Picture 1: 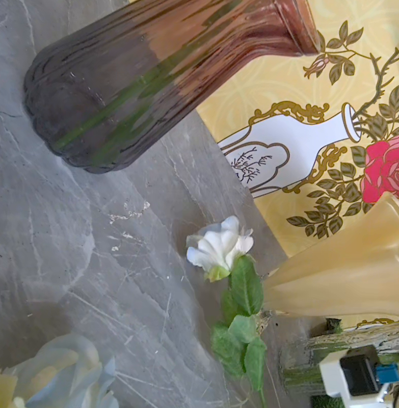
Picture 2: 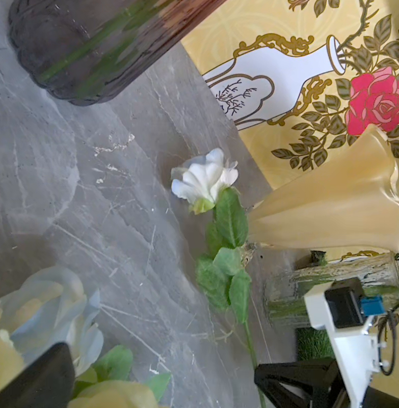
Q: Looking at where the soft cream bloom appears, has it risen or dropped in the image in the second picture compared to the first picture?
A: risen
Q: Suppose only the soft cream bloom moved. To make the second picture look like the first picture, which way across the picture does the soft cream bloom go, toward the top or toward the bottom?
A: toward the bottom
